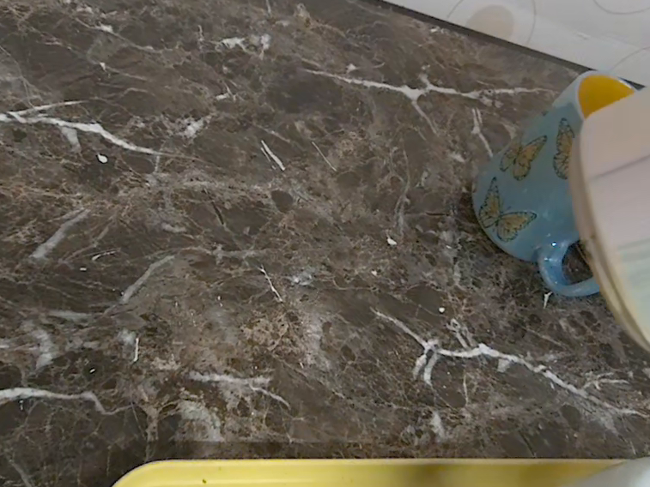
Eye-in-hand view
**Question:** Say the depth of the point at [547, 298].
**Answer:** I'd estimate 47cm.

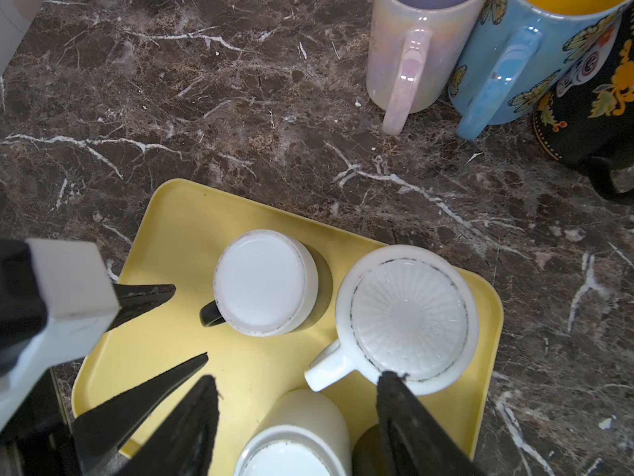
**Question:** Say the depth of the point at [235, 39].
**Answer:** I'd estimate 35cm.

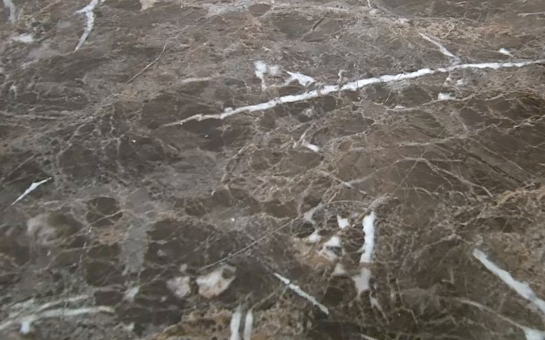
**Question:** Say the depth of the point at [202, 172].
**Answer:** I'd estimate 21cm.

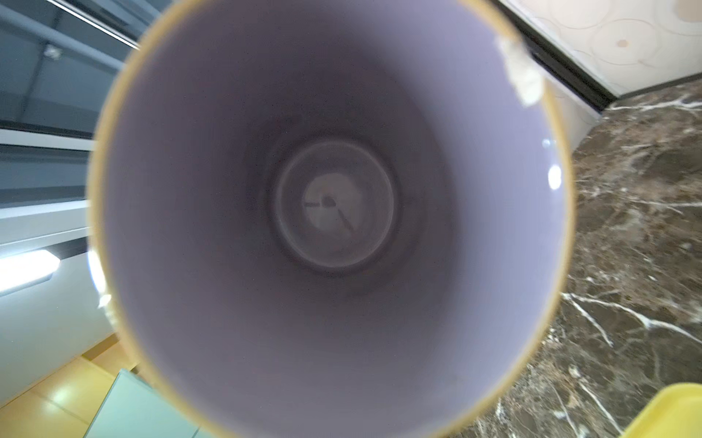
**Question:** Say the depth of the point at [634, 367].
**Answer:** I'd estimate 29cm.

